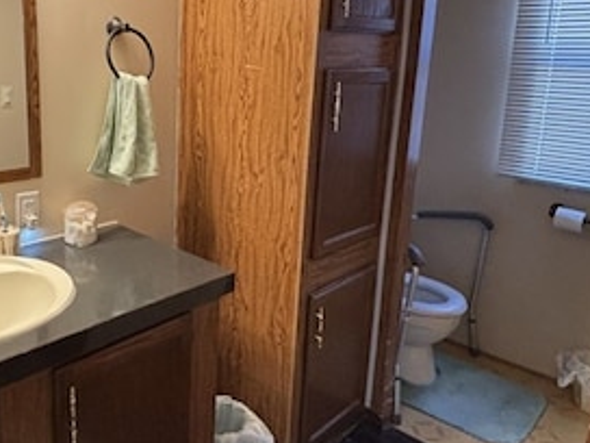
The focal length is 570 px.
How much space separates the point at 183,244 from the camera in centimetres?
219

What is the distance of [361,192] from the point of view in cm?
207

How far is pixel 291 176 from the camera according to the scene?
182 centimetres

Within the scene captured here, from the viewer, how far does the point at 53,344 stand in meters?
1.16

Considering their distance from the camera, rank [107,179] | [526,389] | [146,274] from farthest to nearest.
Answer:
[526,389]
[107,179]
[146,274]

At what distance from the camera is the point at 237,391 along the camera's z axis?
2.17 metres

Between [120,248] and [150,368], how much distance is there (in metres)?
0.41

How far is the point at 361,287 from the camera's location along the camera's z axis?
221 cm

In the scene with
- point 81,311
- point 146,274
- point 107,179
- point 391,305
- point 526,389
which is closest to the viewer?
point 81,311

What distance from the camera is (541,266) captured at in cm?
288

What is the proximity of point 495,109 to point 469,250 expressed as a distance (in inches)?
27.6

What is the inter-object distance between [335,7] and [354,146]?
47cm

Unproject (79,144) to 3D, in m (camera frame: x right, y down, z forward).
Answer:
(-0.71, -0.25, 1.75)

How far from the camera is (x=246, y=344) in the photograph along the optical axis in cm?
209

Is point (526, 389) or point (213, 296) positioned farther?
point (526, 389)

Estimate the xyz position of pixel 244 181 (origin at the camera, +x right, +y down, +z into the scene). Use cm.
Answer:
(-19, -14, 194)

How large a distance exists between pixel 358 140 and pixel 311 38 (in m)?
0.43

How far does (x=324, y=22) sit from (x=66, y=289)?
3.43ft

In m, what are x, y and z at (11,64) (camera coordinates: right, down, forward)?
(-0.83, -0.46, 1.51)

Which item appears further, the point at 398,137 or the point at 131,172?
the point at 398,137

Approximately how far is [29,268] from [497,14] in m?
2.34

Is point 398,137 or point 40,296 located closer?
point 40,296

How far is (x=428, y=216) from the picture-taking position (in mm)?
3101
